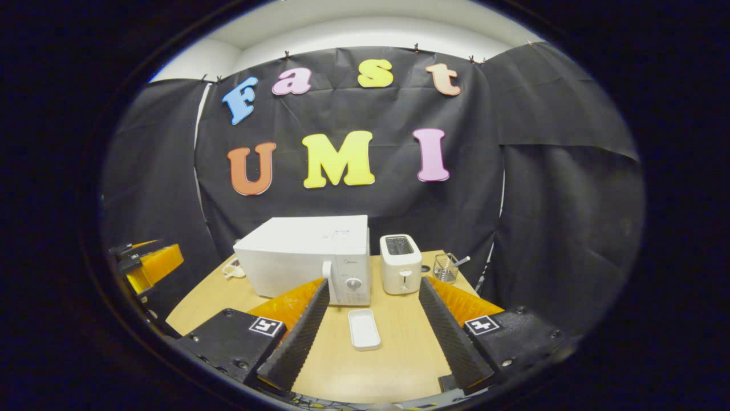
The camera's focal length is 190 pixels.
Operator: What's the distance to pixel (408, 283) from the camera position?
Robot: About 21.6 in
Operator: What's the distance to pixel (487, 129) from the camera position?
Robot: About 30.2 in
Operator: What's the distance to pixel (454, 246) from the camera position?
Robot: About 38.1 in
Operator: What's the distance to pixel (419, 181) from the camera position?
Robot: About 34.7 in
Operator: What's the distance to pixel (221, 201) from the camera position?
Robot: About 33.6 in
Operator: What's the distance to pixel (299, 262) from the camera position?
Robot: About 17.8 in
